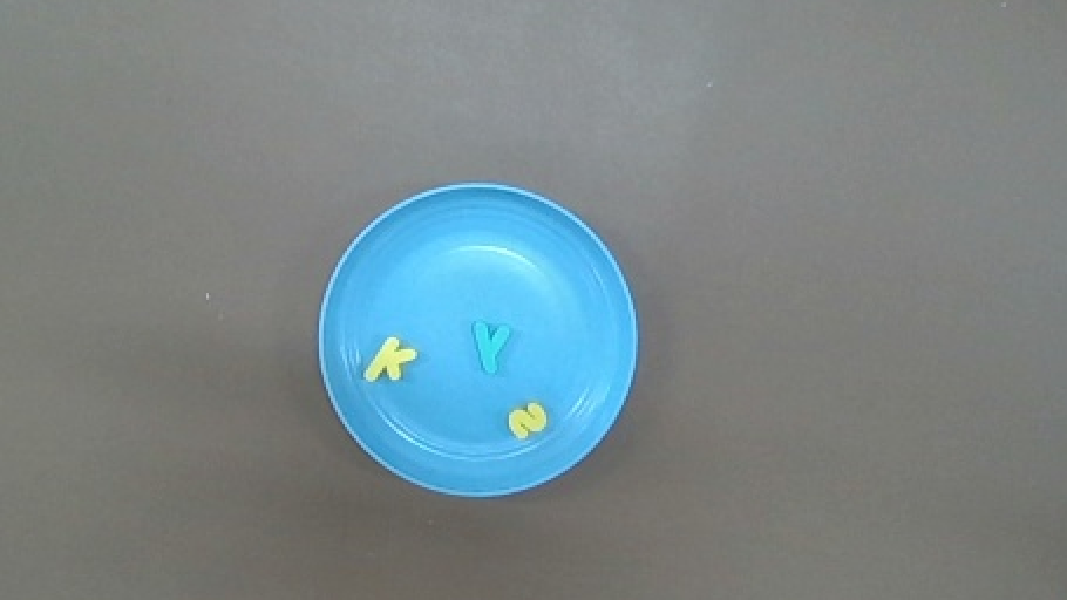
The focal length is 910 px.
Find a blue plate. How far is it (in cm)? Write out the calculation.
Position in the image: (479, 322)
Opposite edges: (320, 341), (636, 341)
Size in the image = 636 - 320 = 316 px
True size: about 19.8 cm
Distance from the camera = focal length * true size / size in the image = 910 * 19.8 / 316 = 57.0 cm
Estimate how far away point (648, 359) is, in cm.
59.1
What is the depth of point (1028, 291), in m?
0.579
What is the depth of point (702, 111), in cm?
56.8
